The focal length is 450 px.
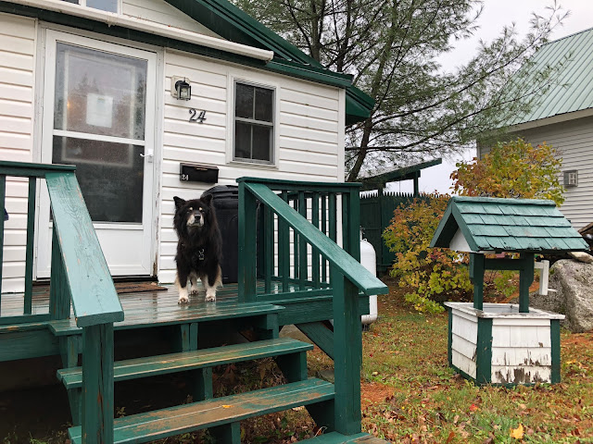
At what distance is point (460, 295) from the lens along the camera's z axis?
25.7 feet

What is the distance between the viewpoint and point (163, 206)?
4961 mm

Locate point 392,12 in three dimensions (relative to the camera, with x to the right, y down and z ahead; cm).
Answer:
(161, -353, 761)

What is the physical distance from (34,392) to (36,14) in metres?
3.44

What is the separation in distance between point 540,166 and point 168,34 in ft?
20.2

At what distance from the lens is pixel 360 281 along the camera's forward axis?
7.61ft

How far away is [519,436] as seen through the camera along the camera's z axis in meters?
2.71

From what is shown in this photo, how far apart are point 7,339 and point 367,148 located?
7.68 meters

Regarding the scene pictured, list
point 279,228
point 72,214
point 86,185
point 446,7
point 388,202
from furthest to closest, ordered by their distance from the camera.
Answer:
point 388,202 > point 446,7 > point 86,185 > point 279,228 > point 72,214

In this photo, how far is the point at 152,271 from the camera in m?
4.90

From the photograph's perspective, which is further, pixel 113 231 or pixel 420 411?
pixel 113 231

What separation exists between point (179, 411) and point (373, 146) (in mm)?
7810

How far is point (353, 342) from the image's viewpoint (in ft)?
7.92

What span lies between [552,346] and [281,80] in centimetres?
428

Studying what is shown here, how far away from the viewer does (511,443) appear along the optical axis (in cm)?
267

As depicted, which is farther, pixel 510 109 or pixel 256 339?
pixel 510 109

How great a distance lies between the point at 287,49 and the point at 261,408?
4.94 m

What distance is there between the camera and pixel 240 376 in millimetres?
3768

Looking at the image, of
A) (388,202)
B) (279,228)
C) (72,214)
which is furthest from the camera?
(388,202)

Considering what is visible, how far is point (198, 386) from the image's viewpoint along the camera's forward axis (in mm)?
2555

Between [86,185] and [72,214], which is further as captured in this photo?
[86,185]

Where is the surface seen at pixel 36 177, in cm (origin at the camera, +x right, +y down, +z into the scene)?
(-151, -26, 262)

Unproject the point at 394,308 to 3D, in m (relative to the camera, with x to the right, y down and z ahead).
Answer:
(1.74, 1.55, 8.06)
